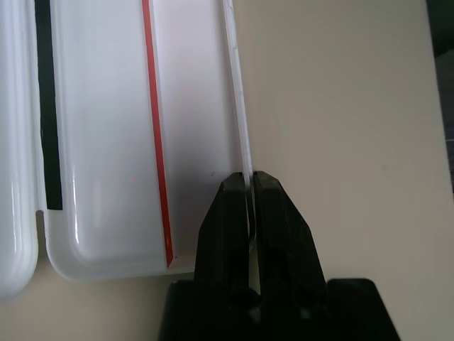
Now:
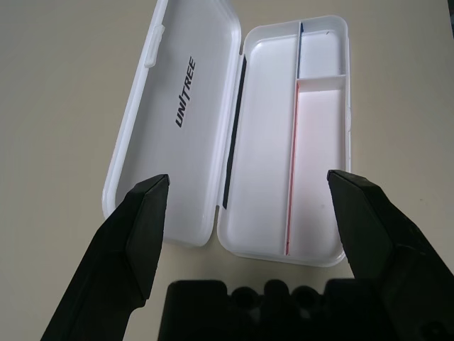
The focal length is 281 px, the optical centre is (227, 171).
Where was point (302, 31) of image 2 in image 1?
out of view
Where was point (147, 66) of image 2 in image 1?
out of view
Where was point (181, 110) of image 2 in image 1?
out of view
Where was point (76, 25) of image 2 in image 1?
out of view
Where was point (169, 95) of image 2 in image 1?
out of view
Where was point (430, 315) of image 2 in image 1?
on the gripper
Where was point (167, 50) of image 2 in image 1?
out of view
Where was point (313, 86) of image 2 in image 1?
out of view
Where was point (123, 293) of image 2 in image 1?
on the gripper
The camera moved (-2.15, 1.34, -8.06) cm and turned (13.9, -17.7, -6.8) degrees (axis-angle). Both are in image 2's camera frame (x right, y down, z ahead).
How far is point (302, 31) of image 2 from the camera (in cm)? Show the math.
Same point in image 1: out of view, so can't triangulate
Depth by eye ≈ 24.8 cm
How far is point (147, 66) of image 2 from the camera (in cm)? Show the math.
Same point in image 1: out of view, so can't triangulate
Depth by eye ≈ 15.1 cm
